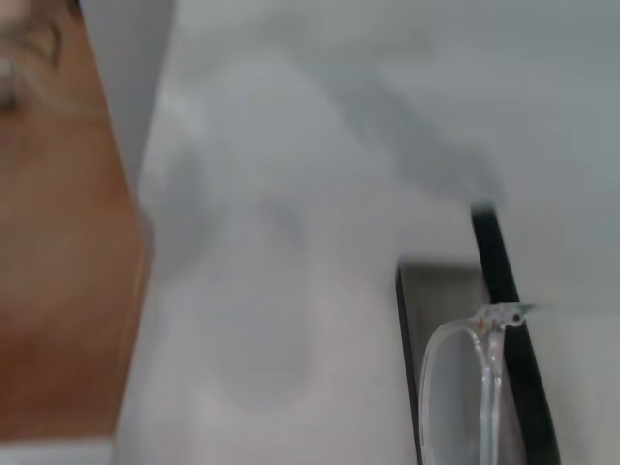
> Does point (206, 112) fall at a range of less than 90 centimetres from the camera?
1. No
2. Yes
2. Yes
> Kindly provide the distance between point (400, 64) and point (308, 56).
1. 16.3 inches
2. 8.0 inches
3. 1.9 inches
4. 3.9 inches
4. 3.9 inches
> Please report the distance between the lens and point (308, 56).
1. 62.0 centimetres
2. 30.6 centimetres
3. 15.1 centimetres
1. 62.0 centimetres
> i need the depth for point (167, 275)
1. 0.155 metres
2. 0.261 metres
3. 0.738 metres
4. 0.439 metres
4. 0.439 metres
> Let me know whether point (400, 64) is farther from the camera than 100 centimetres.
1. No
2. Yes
1. No
